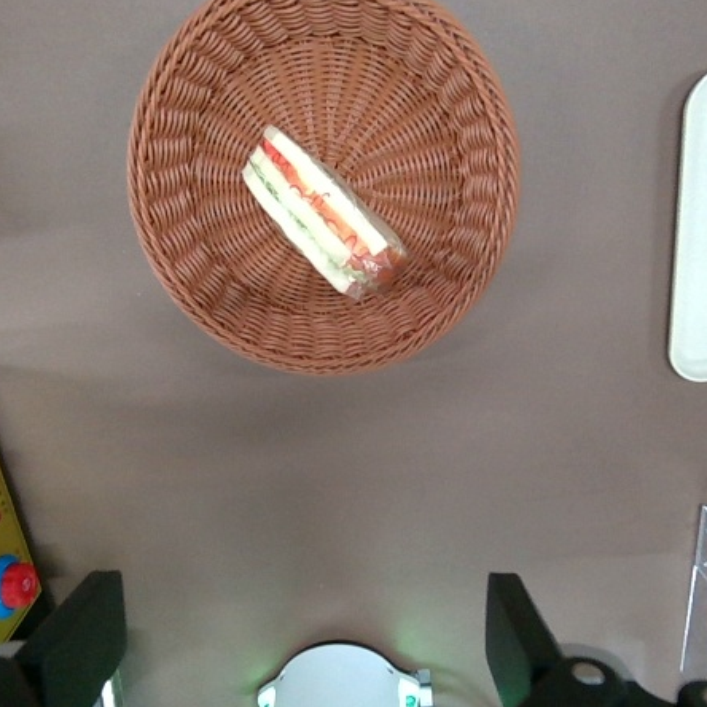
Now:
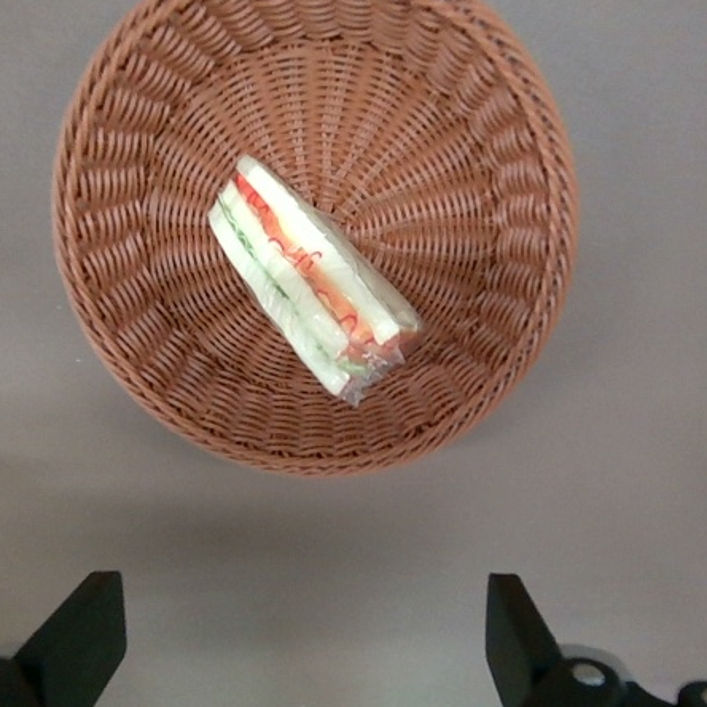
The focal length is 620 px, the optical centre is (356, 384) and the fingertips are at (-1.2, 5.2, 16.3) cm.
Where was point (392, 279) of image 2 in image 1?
[383, 218]
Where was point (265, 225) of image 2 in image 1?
[286, 176]
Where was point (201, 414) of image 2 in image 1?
[239, 328]
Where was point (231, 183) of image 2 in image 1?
[259, 148]
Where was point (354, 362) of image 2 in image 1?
[355, 268]
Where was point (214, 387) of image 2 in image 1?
[247, 309]
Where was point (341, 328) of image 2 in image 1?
[345, 245]
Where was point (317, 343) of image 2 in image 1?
[328, 257]
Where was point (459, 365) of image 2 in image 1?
[436, 285]
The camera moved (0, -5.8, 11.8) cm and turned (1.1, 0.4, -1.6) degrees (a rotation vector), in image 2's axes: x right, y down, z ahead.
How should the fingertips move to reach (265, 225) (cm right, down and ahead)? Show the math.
In image 1: (286, 176)
Lens distortion: small
Corrected for the turn = (286, 176) rotated by (-1.1, -0.4, 1.6) degrees = (288, 187)
Parallax in y = 187 − 225 = -38 px
Pixels from centre = 187 − 384 = -197 px
Depth = (focal length × move down − pixels from centre × move ahead) ÷ parallax = (620 × (-5.8) − (-197) × 11.8) ÷ (-38) = (-3596 − (-2324.6)) ÷ (-38) = -1271.4 ÷ (-38) = 33.5 cm
Right of the camera = (x − centre x) × depth ÷ focal length = (265 − 356) × 33.5 ÷ 620 = -4.9 cm
Down from the camera = (y − centre y) × depth ÷ focal length = (225 − 384) × 33.5 ÷ 620 = -8.6 cm
Offset = (right, down, depth) − fingertips = (-4.9, -8.6, 33.5) − (-1.2, 5.2, 16.3) = (-3.7, -13.8, 17.2) cm
Between the fingers? no
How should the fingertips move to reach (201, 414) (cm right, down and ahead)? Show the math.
In image 1: (239, 328)
Lens distortion: small
Corrected for the turn = (239, 328) rotated by (-1.1, -0.4, 1.6) degrees = (236, 337)
Parallax in y = 337 − 414 = -77 px
Pixels from centre = 337 − 384 = -47 px
Depth = (focal length × move down − pixels from centre × move ahead) ÷ parallax = (620 × (-5.8) − (-47) × 11.8) ÷ (-77) = (-3596 − (-554.6)) ÷ (-77) = -3041.4 ÷ (-77) = 39.5 cm
Right of the camera = (x − centre x) × depth ÷ focal length = (201 − 356) × 39.5 ÷ 620 = -9.9 cm
Down from the camera = (y − centre y) × depth ÷ focal length = (414 − 384) × 39.5 ÷ 620 = 1.9 cm
Offset = (right, down, depth) − fingertips = (-9.9, 1.9, 39.5) − (-1.2, 5.2, 16.3) = (-8.7, -3.3, 23.2) cm
Between the fingers? no
